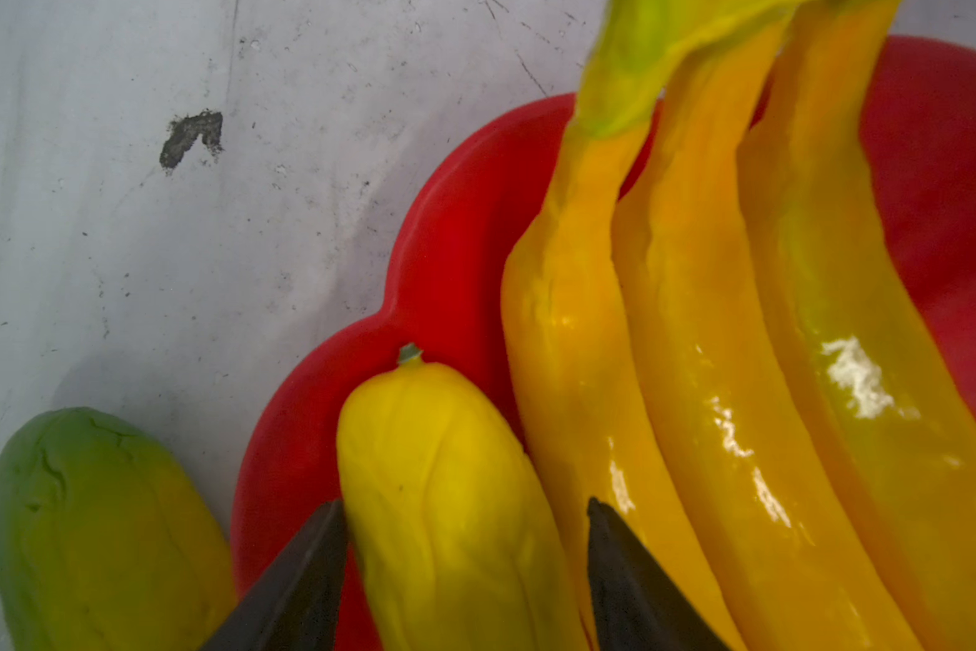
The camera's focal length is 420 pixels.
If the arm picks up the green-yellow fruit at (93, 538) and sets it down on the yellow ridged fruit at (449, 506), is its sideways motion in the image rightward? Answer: yes
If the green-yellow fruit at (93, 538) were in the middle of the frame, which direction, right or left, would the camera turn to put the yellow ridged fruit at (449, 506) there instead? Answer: right
